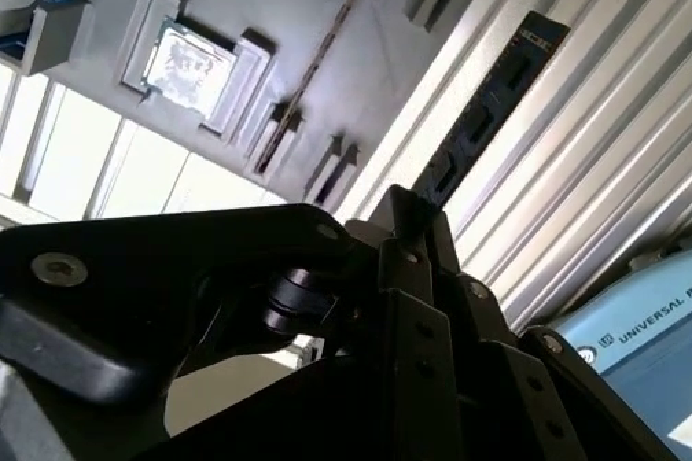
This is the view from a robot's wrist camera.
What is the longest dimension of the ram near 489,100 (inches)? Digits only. 2.1
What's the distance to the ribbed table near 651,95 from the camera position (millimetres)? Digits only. 301
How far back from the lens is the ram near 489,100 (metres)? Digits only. 0.137
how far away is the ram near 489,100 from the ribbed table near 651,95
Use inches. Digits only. 8.2
